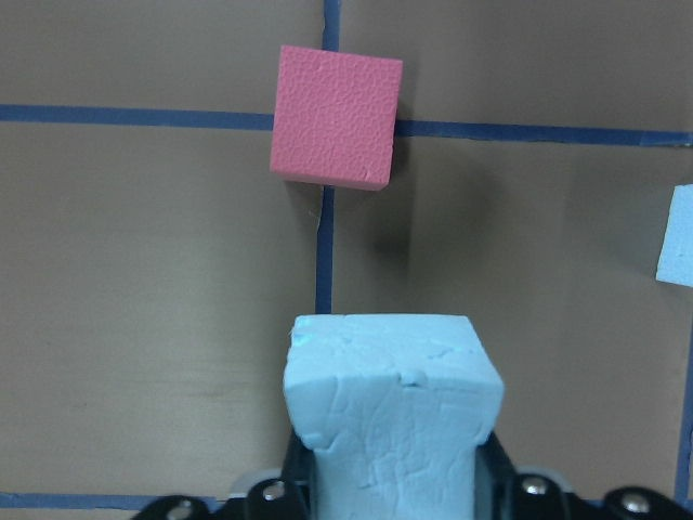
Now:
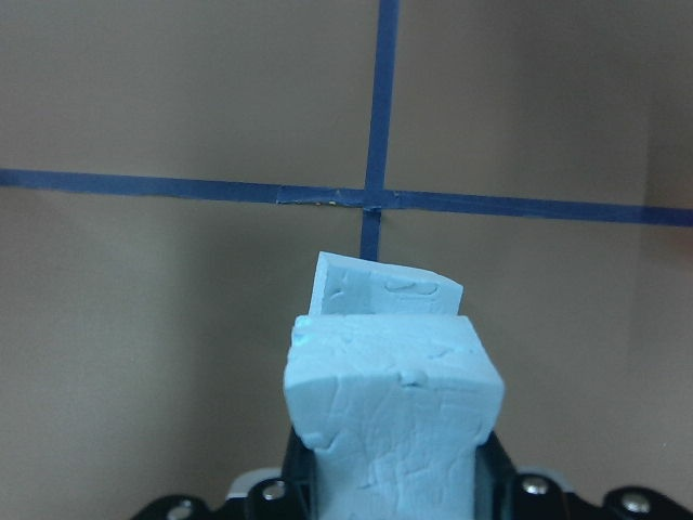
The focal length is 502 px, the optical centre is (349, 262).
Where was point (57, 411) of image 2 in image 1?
hidden
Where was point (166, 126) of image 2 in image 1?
[554, 83]
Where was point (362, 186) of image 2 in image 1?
out of view
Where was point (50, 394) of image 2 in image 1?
[450, 310]
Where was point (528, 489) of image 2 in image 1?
on the gripper
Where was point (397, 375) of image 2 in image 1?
moved
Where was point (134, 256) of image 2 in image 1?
[524, 192]
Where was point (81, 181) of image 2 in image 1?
[485, 130]
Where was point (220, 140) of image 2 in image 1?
[596, 94]
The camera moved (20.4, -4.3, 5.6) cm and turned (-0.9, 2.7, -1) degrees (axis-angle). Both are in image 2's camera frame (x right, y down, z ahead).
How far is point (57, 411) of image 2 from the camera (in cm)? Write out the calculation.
Same point in image 1: hidden, so can't triangulate
Depth by eye ≈ 26.2 cm
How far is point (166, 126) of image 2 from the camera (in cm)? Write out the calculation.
Same point in image 1: (554, 83)
Lens distortion: small
Without the rotation = (554, 83) rotated by (0.9, -2.7, 1) degrees = (531, 81)
Parallax in x = 531 − 166 = 365 px
Pixels from centre = 531 − 349 = 182 px
Depth = (focal length × move right − pixels from centre × move ahead) / parallax = (502 × 20.4 − 182 × 5.6) / 365 = (10240.8 − 1019.2) / 365 = 9221.6 / 365 = 25.3 cm
